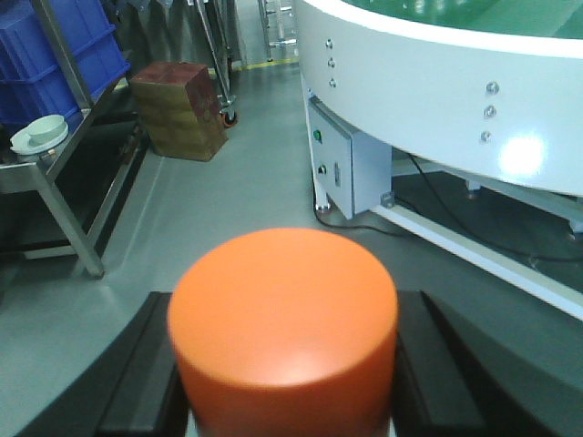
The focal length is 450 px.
<question>the depth at the conveyor at 437,81? Roughly is fine.</question>
<answer>0.7 m, roughly.</answer>
<question>How far from the camera would you say the surface at 107,313 is? Roughly is fine.</question>
<answer>Roughly 1.4 m.</answer>
